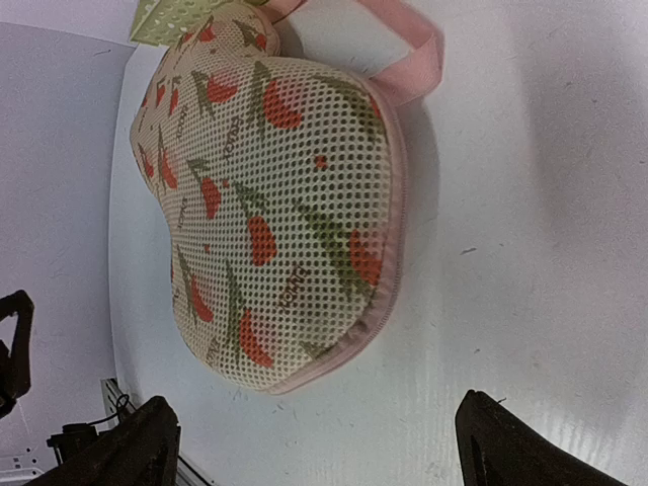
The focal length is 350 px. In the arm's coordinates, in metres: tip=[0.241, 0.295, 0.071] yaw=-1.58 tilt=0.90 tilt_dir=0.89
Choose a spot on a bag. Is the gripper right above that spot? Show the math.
Bag: at (270, 156)
Spot straight below the gripper: (437, 359)
Offset right in the picture ≈ -0.048 m
Offset up in the picture ≈ 0.093 m
Picture right, in the arm's axes = (cos(yaw), sin(yaw)) = (cos(-1.58), sin(-1.58)) = (-0.009, -1.000)
Picture up, in the arm's axes = (-sin(yaw), cos(yaw)) = (1.000, -0.009)
Move = offset right · picture right + offset up · picture up = -0.048 · (-0.009, -1.000) + 0.093 · (1.000, -0.009) = (0.093, 0.047) m
Target = tip + move = (0.241, 0.295) + (0.093, 0.047) = (0.334, 0.342) m
Distance to move = √(0.093² + 0.047²) = 0.104 m
Lined up (within 0.02 m)? 0.104 ≥ 0.02, so no
